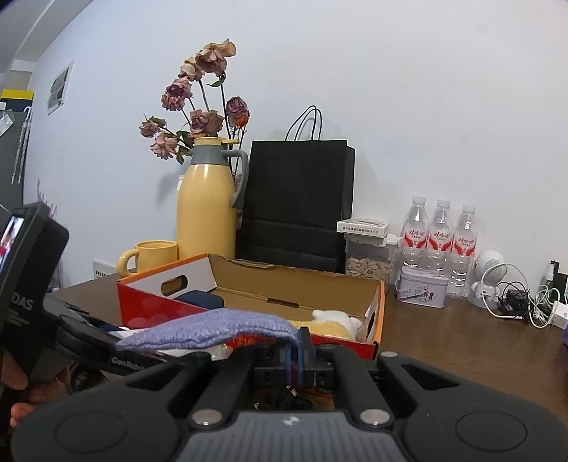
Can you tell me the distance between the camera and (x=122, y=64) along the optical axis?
1.061 metres

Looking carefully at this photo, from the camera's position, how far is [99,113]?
1.148m

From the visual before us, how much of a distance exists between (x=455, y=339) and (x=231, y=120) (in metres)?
0.640

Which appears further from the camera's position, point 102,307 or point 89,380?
point 102,307

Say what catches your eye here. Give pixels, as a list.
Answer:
- purple knitted cloth (215, 328)

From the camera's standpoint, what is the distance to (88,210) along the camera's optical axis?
1.216 meters

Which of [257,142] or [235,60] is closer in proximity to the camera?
[257,142]

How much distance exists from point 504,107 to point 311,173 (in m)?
0.554

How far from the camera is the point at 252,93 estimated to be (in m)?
0.799

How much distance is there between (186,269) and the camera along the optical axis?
1.545ft

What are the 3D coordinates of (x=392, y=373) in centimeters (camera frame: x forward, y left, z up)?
(7.0, -3.1, -4.0)

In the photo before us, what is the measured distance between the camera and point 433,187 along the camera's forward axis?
0.626 m

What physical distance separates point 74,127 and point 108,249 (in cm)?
83.5

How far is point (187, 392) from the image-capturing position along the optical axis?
6.5cm

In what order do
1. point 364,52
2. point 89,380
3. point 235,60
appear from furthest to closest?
point 235,60, point 364,52, point 89,380

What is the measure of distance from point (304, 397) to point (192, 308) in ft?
0.483

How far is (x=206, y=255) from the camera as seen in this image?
53.4 cm

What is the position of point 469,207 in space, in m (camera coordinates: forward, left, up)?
(0.566, -0.431, 0.066)
